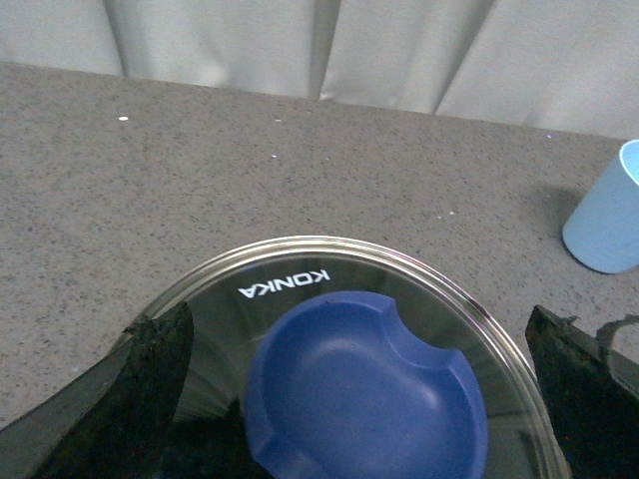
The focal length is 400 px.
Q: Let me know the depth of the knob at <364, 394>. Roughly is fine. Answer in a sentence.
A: The camera is separated from the knob at <364, 394> by 4 in.
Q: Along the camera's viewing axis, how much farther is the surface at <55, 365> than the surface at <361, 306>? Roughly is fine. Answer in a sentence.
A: The distance from the camera to the surface at <55, 365> minus the distance to the surface at <361, 306> comes out to 4 in.
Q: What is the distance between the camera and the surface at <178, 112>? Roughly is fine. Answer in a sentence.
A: The surface at <178, 112> sits 14 in from the camera.
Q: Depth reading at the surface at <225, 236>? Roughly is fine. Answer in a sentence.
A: The surface at <225, 236> appears at a camera distance of 11 in.
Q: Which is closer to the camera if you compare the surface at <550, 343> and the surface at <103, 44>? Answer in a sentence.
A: In the depth comparison of the surface at <550, 343> and the surface at <103, 44>, the closer one is the surface at <550, 343>.
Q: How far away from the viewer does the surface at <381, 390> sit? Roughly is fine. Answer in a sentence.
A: From where the picture was taken, the surface at <381, 390> is about 4 in away.
